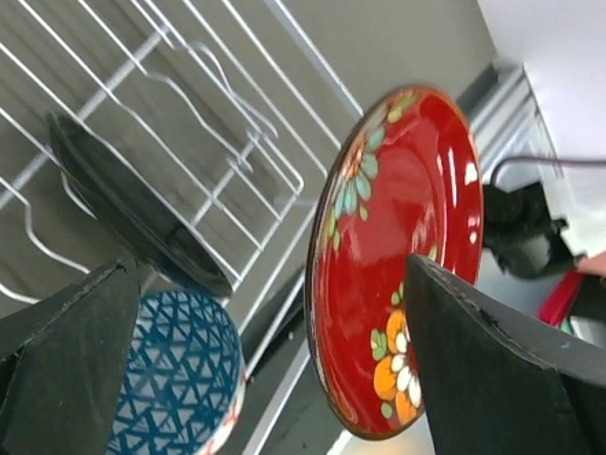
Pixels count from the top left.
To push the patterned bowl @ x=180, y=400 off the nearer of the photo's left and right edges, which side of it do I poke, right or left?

Right

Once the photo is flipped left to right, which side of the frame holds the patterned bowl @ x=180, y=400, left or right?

Right

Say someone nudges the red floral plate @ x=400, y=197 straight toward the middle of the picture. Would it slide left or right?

Left

